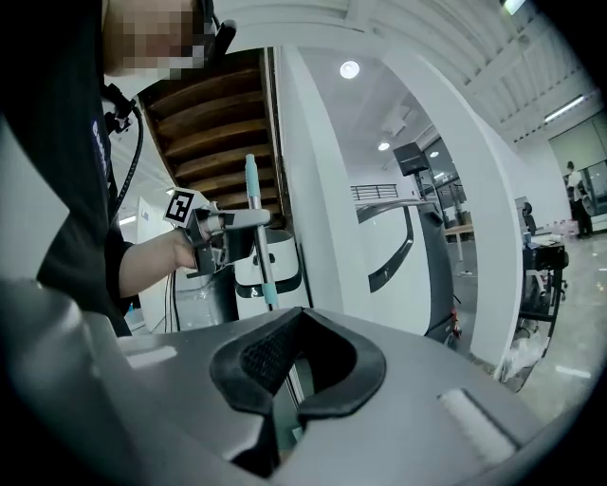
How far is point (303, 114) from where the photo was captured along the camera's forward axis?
1.509ft

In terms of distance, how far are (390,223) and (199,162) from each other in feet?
6.148

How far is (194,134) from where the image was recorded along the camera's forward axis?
107.8cm

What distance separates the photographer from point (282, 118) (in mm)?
1339

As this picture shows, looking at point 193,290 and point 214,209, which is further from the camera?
point 193,290

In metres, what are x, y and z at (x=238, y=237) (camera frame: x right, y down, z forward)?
(-0.127, 0.003, 0.263)

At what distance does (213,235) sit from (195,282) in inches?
50.30

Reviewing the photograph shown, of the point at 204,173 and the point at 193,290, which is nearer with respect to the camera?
the point at 193,290

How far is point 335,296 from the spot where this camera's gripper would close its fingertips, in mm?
384

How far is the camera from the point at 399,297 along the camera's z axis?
24.64 inches

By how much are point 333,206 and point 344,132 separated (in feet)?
19.447

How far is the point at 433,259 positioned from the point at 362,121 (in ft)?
18.606

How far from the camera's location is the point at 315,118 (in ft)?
1.486

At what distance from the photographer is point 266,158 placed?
1.416 metres

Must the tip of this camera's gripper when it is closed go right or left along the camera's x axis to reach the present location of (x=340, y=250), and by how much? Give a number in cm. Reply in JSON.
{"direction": "right", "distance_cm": 11.0}

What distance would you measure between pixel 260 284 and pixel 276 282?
0.118 metres

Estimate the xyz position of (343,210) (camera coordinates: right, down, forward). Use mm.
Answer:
(119, -78, 417)

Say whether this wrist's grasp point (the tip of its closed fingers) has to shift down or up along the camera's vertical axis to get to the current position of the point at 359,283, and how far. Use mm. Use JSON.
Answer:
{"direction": "down", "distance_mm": 86}

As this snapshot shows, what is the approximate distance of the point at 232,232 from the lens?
0.833 feet

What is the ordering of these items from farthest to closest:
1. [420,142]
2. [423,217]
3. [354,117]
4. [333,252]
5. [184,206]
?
[420,142] > [354,117] > [423,217] > [333,252] > [184,206]

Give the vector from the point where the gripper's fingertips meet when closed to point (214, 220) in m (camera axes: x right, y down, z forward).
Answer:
(-0.144, -0.079, 0.112)

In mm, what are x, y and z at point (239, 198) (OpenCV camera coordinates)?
(-838, -484, 1733)

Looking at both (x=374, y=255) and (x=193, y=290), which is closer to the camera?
(x=374, y=255)

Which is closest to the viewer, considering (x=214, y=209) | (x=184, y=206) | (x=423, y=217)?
(x=184, y=206)

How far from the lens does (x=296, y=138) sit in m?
0.709

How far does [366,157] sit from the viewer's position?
6066 millimetres

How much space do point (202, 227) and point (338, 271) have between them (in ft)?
1.128
